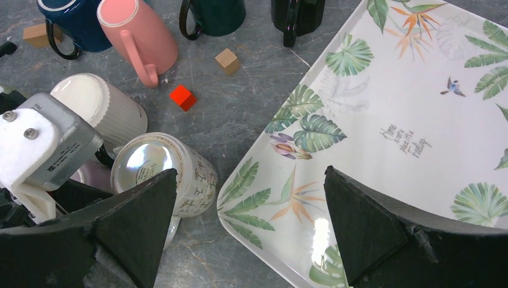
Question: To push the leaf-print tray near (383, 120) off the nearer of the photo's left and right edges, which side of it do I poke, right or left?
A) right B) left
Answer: B)

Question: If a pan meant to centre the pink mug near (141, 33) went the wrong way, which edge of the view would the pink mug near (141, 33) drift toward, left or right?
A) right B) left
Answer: B)

